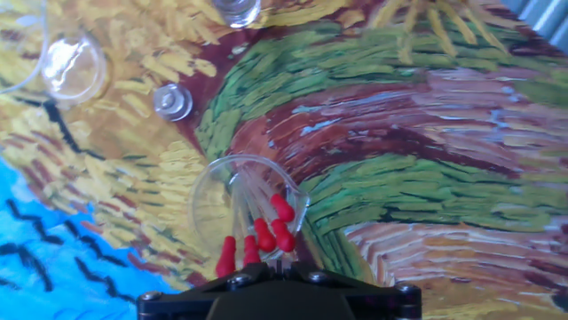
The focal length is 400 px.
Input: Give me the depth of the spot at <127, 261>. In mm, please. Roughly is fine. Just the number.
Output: 413
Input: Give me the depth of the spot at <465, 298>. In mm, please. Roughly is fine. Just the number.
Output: 405
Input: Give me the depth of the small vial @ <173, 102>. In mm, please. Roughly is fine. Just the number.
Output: 406
